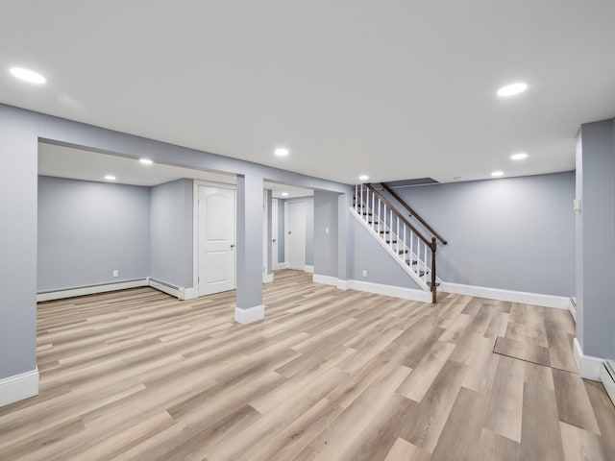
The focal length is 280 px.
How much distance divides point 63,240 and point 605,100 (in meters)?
7.58

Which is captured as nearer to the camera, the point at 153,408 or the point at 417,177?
the point at 153,408

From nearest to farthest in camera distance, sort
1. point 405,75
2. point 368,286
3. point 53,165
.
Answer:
point 405,75, point 53,165, point 368,286

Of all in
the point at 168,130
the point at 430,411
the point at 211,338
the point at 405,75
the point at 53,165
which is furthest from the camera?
the point at 53,165

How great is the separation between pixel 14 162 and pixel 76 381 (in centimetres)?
185

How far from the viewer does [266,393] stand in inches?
86.7

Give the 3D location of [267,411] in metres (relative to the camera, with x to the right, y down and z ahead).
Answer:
(-0.29, 1.31, 1.98)

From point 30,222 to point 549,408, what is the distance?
418cm

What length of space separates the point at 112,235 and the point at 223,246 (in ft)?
7.62

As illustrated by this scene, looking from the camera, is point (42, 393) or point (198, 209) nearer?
point (42, 393)

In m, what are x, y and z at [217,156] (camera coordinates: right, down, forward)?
(-1.12, -0.93, 3.44)

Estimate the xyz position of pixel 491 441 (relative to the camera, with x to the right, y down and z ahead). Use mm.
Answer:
(1146, 1314, 1713)

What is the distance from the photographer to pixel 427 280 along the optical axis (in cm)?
536

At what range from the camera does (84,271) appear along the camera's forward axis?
541cm

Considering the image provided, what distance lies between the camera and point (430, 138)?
2.86m

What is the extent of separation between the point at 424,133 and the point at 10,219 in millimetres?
3533

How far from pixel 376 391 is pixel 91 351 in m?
2.95

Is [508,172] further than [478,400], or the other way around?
[508,172]

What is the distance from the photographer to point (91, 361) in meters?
2.73

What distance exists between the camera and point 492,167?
4.14 metres

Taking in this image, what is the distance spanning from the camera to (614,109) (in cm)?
214

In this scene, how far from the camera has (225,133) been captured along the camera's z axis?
2.71 m

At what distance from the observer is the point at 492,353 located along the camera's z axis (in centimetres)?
291
